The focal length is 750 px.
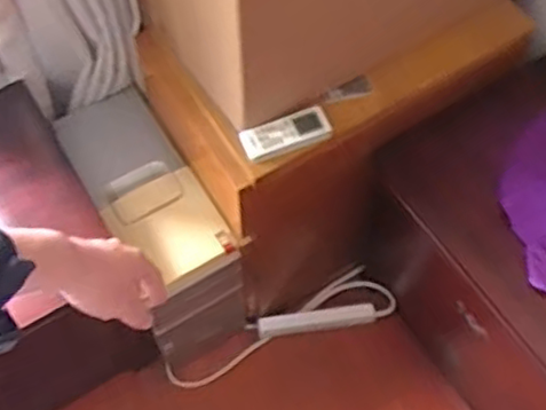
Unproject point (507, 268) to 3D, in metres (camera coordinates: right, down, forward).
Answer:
(0.370, 0.098, 1.185)

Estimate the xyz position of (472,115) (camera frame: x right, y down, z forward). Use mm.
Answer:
(319, -145, 1180)

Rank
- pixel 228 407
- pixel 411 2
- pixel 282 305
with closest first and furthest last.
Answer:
pixel 411 2, pixel 228 407, pixel 282 305

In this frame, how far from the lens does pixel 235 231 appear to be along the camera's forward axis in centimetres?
118.9

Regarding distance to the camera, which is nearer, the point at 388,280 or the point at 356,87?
the point at 356,87

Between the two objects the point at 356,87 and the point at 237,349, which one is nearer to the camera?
the point at 356,87

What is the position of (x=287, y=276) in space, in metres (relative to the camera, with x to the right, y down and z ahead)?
(0.031, 0.142, 1.535)

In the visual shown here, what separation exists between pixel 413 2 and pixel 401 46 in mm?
78

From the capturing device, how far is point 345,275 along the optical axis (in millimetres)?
1567

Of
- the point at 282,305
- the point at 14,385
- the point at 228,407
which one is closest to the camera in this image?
the point at 14,385

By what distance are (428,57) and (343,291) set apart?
59.3 cm

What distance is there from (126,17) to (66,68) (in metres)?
0.16

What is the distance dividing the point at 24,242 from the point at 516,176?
0.79 m

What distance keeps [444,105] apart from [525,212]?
0.21 meters

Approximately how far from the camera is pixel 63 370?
4.127 ft

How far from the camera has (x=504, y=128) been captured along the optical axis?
3.789ft

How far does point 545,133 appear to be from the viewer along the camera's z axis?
44.54 inches

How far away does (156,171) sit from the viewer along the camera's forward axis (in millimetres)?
1261

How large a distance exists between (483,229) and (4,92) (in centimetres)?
80.7

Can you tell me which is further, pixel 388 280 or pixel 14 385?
pixel 388 280

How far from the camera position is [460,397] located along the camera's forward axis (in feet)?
4.48

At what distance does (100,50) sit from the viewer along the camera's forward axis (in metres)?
1.22

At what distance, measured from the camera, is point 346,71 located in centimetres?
105.8
